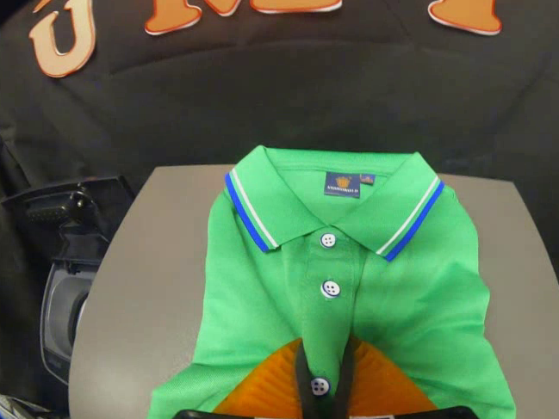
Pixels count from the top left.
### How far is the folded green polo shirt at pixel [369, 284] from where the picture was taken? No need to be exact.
approx. 6 inches

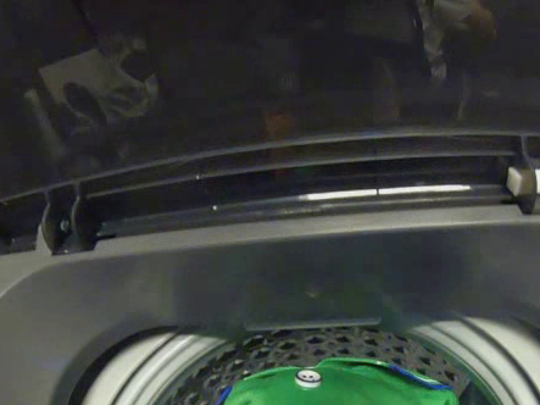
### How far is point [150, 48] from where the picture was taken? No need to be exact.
approx. 6 inches

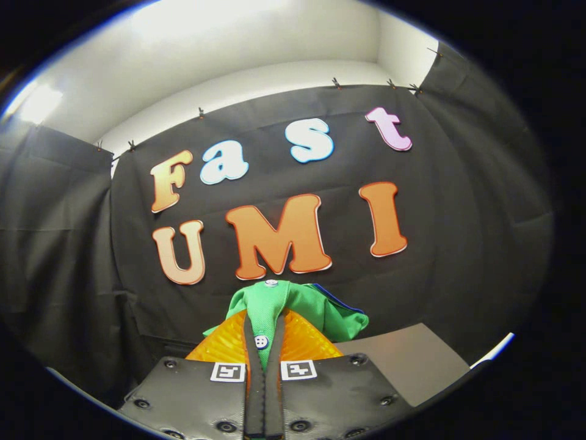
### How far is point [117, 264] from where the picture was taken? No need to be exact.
approx. 30 inches

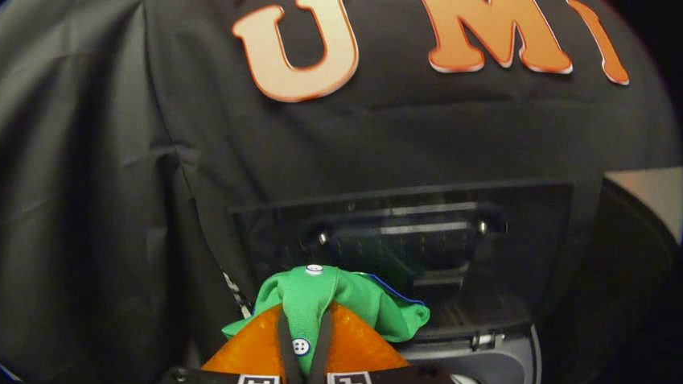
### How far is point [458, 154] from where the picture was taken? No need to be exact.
approx. 21 inches

